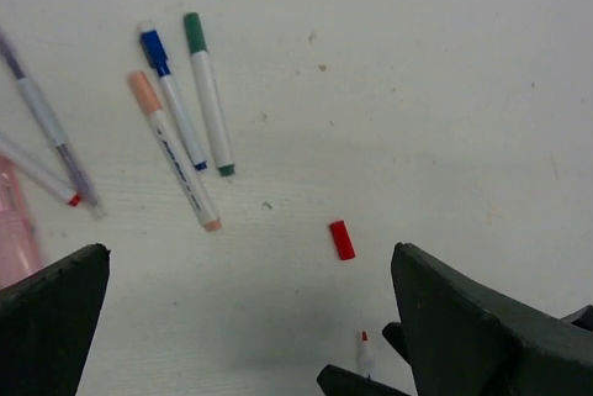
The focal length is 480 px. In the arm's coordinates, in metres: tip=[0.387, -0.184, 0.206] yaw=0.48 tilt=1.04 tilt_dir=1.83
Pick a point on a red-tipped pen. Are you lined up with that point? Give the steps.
Red-tipped pen: at (361, 341)
Spot straight below the gripper: (163, 251)
Gap right in the picture ≈ 0.158 m
Gap up in the picture ≈ -0.070 m
Picture right, in the arm's axes = (cos(yaw), sin(yaw)) = (cos(0.48), sin(0.48)) = (0.887, 0.462)
Picture up, in the arm's axes = (-sin(yaw), cos(yaw)) = (-0.462, 0.887)
Move = gap right × picture right + gap up × picture up = 0.158 × (0.887, 0.462) + (-0.070) × (-0.462, 0.887) = (0.172, 0.011) m
Goal = tip + move = (0.387, -0.184) + (0.172, 0.011) = (0.559, -0.173) m
Length of the move = √(0.172² + 0.011²) = 0.172 m
Lined up (within 0.02 m)? 0.172 ≥ 0.02, so no
